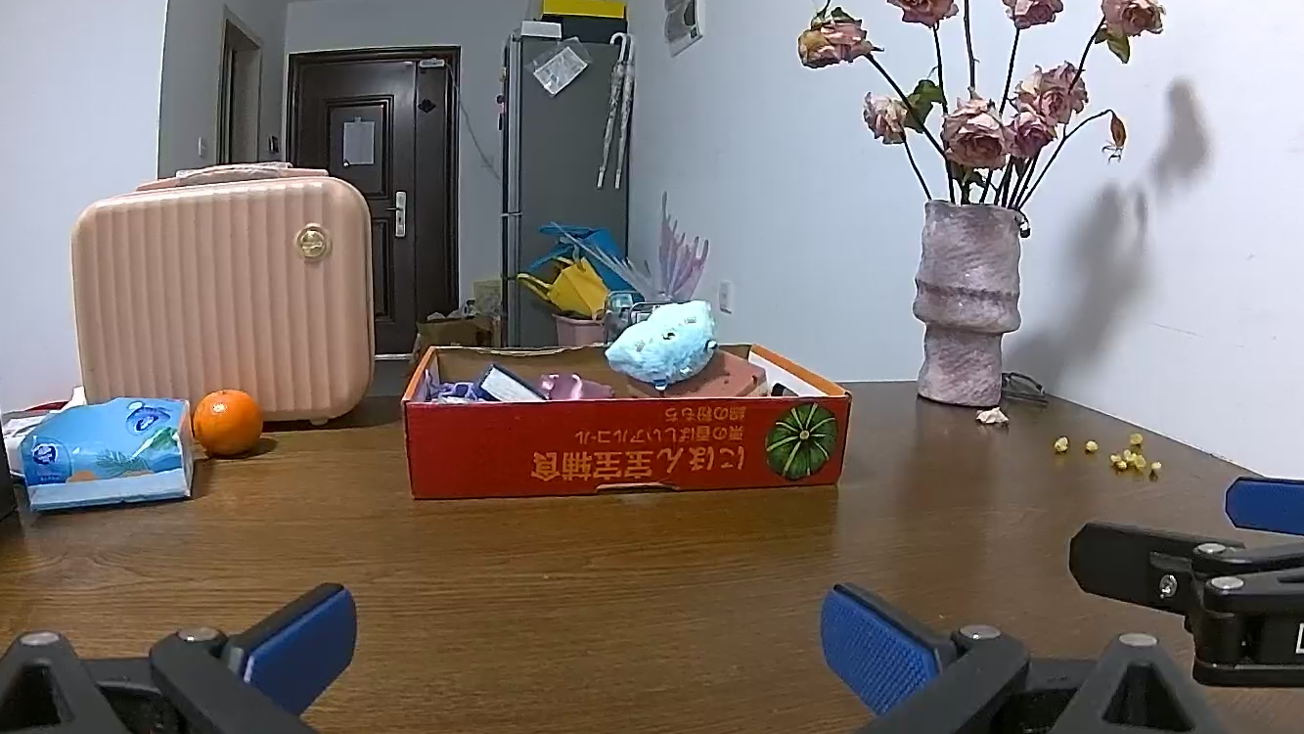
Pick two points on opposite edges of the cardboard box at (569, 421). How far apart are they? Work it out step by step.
Actual span ≈ 32.2 cm
Opposite edges: (404, 423), (848, 420)
Span in the image = sqrt((848 - 404)^2 + (423 - 420)^2) = 444 px
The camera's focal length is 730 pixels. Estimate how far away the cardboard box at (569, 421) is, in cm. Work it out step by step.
Depth = focal length * actual span / span in the image = 730 * 32.2 / 444 = 52.9 cm
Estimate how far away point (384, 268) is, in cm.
478.4
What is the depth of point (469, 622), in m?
0.350
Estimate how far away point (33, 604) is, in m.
0.318
